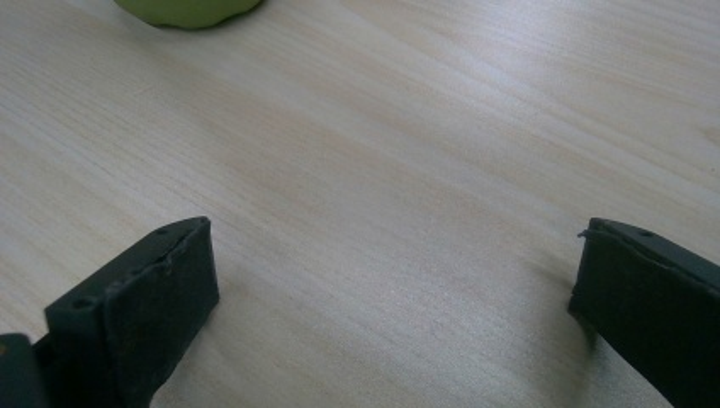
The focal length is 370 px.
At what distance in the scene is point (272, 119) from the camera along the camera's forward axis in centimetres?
12.5

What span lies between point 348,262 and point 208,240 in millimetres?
40

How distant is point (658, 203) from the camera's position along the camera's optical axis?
112 millimetres

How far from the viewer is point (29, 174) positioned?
0.12m

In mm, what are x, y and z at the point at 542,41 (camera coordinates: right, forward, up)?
(71, 142, 63)

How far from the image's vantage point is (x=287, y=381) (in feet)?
0.30

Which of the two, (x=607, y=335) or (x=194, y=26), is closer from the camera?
(x=607, y=335)

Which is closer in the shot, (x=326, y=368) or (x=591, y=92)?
(x=326, y=368)

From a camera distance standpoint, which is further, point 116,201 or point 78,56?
point 78,56

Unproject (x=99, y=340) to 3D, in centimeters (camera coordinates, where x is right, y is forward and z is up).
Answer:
(-3.7, 5.2, -2.0)

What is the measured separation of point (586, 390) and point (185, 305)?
0.311 ft

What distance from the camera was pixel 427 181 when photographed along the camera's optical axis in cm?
11.5

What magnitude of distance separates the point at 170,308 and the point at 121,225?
56 mm

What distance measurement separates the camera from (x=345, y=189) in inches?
4.47

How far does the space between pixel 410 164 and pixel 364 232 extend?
2.7cm

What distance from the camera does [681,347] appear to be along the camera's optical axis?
0.06 metres

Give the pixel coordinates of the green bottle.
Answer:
(185, 9)

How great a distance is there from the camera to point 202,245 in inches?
2.97
